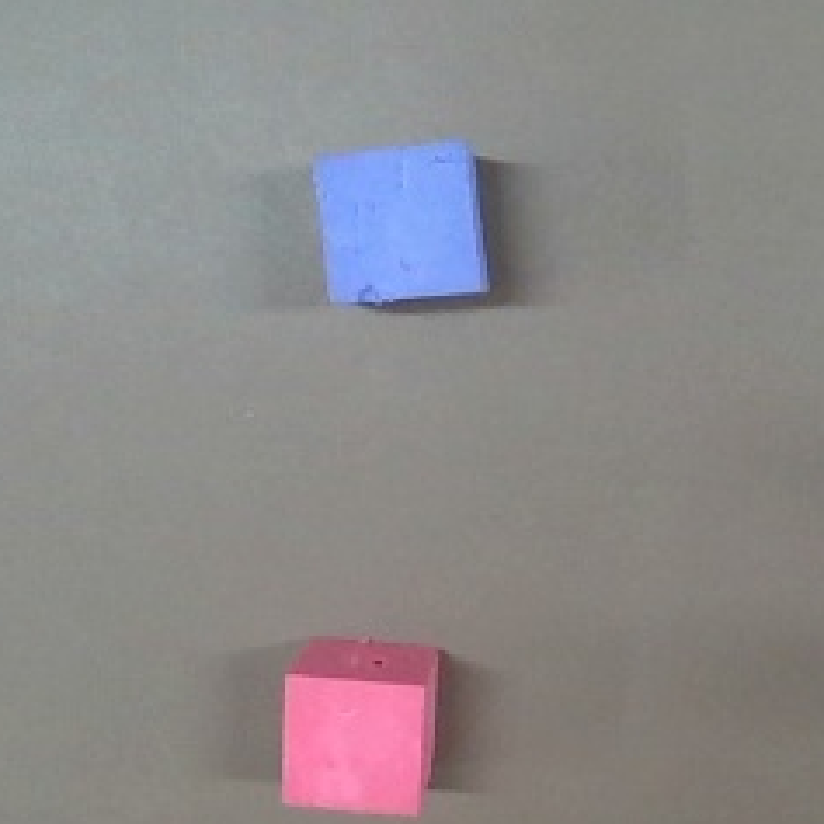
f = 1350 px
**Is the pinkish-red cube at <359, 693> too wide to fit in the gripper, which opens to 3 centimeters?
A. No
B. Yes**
B. Yes

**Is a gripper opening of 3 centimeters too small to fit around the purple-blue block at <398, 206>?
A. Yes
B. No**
A. Yes

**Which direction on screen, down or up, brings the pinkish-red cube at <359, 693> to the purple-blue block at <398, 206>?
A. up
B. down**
A. up

